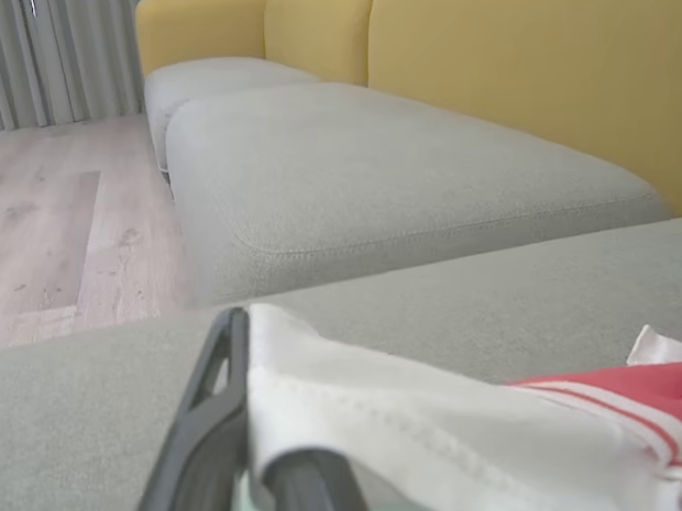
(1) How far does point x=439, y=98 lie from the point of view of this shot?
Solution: 125.8 cm
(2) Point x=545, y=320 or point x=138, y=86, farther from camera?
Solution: point x=138, y=86
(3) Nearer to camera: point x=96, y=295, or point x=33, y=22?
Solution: point x=96, y=295
